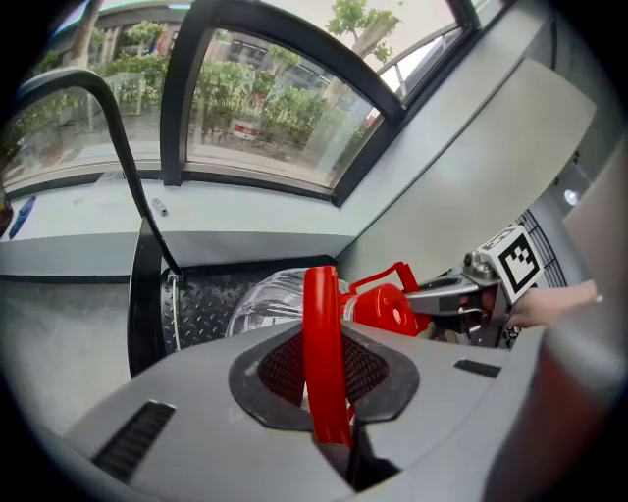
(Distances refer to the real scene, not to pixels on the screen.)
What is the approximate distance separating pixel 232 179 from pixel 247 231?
0.967ft

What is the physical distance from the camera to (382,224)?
0.75 m

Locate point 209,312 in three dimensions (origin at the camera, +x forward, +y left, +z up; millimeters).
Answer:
(456, 399, -234)

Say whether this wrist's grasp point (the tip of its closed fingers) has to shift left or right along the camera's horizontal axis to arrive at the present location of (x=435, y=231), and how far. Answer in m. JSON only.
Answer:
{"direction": "right", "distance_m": 0.499}

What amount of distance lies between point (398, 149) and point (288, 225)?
676 millimetres

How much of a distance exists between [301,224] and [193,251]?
46.5 centimetres

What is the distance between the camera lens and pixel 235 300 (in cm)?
53.2

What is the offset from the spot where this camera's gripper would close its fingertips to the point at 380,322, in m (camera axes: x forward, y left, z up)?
(0.011, -0.049, -0.013)

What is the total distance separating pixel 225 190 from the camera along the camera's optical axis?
22.00 inches

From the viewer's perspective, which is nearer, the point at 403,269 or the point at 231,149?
the point at 403,269

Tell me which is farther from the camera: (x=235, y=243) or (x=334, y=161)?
(x=334, y=161)

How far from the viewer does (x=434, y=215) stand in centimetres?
53.3

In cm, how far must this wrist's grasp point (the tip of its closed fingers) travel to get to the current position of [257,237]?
51.7

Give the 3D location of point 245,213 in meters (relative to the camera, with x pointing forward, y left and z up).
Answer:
(0.548, 0.283, 0.146)

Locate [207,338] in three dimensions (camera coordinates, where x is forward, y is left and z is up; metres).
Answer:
(0.401, 0.382, -0.313)

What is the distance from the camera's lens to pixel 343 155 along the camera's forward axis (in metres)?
0.82

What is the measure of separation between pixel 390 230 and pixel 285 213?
530mm

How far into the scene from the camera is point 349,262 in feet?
3.07

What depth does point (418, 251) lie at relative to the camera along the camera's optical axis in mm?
598

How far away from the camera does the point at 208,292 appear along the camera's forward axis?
0.49 m

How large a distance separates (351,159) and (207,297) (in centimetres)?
104.3

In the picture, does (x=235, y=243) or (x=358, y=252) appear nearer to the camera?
(x=235, y=243)

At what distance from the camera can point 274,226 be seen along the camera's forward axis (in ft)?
1.92

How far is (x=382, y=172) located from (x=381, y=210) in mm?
214

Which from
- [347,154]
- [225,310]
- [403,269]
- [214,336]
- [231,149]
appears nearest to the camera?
[403,269]

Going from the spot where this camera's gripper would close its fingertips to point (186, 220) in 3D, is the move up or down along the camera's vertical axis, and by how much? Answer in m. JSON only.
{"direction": "up", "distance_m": 0.153}

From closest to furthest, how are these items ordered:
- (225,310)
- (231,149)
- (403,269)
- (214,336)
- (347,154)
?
(403,269) → (214,336) → (225,310) → (231,149) → (347,154)
